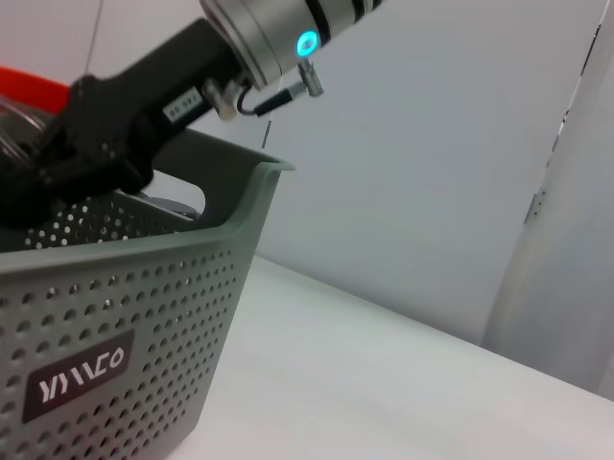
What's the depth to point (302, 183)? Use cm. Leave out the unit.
86.3

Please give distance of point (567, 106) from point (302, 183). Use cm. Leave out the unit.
36.7

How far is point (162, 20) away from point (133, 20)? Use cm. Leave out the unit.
3.2

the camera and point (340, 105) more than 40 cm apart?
yep

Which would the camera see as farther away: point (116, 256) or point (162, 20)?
point (162, 20)

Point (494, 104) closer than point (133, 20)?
nope

